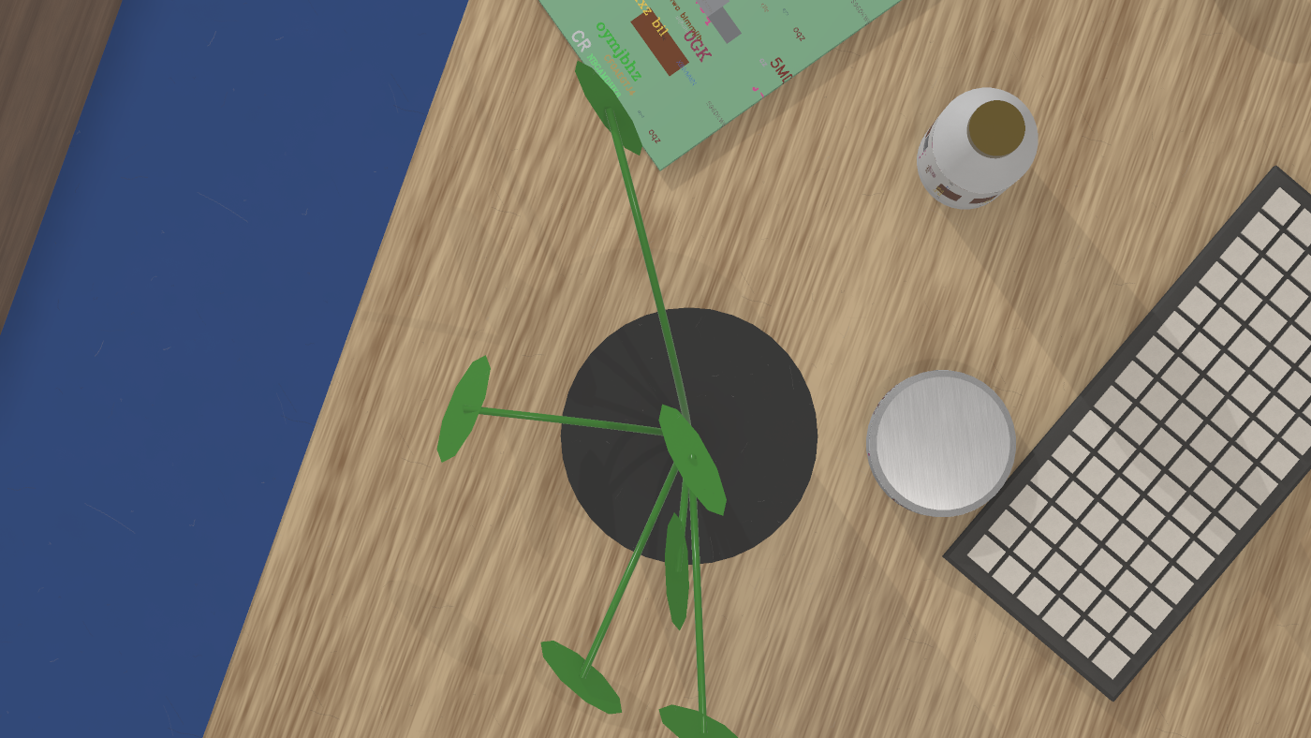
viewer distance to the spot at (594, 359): 1.80 meters
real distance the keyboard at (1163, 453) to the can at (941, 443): 0.13 meters
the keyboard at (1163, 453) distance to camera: 1.90 meters
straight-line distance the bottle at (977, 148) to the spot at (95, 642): 1.11 meters
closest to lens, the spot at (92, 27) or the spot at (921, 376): The spot at (921, 376)
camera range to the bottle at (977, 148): 1.75 meters
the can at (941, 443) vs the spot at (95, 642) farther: The spot at (95, 642)
